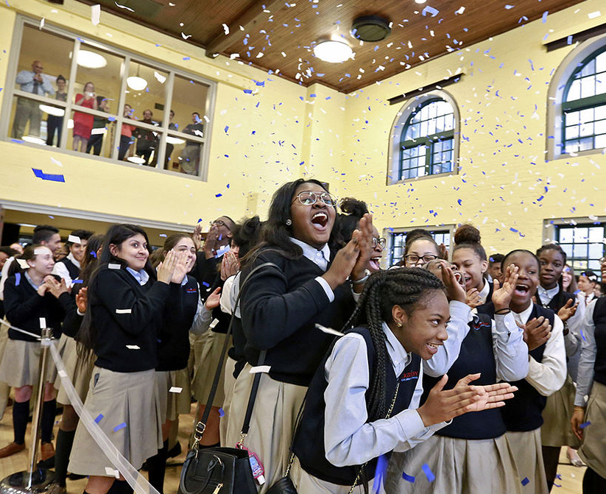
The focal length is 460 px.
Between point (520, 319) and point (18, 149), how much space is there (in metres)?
6.41

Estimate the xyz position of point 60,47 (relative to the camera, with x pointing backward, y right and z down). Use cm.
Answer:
(-667, -350, -288)

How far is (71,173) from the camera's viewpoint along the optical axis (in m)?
6.43

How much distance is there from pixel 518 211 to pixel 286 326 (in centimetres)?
552

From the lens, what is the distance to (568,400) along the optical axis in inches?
109

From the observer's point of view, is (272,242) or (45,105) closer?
(272,242)

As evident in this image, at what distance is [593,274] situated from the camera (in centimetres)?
531

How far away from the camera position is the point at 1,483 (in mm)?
2609

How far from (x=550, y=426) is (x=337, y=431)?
2.10m

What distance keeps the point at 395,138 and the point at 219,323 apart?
5907 millimetres

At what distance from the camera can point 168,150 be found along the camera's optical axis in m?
7.36

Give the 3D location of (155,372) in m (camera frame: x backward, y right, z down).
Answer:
(-2.32, -0.74, 0.63)

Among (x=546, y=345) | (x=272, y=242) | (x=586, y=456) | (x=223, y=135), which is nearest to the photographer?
(x=272, y=242)

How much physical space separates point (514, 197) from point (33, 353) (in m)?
5.58

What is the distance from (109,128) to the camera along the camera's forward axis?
22.4 feet

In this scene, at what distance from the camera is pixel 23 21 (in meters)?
6.18

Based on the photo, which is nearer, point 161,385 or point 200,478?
point 200,478

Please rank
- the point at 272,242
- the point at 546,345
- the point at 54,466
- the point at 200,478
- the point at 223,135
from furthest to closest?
the point at 223,135
the point at 54,466
the point at 546,345
the point at 272,242
the point at 200,478

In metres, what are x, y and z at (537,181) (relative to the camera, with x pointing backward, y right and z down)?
(-5.79, 2.95, -0.82)

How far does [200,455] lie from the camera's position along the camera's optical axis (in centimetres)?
127

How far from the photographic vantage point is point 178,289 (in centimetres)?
227

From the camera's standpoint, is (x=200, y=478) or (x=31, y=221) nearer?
(x=200, y=478)

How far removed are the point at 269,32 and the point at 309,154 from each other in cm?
220
